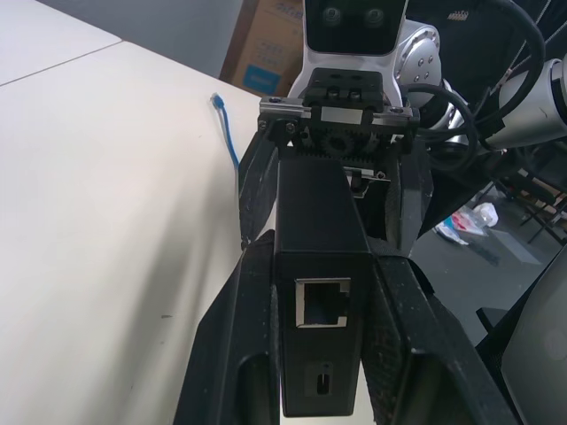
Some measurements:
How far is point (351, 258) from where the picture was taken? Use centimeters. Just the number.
7.0
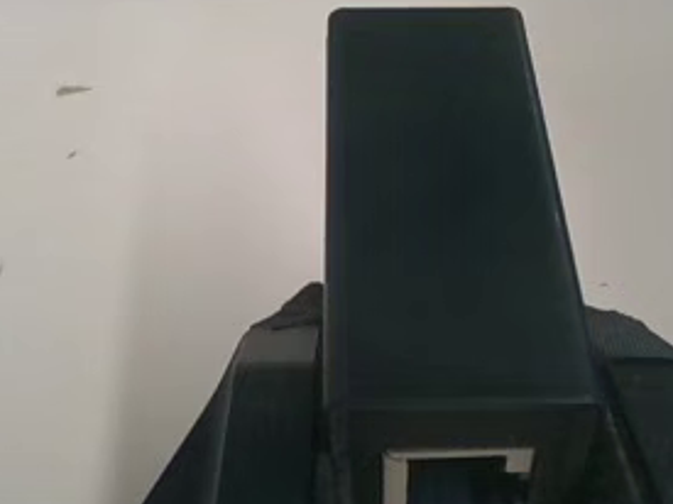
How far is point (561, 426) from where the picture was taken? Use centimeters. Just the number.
6.8
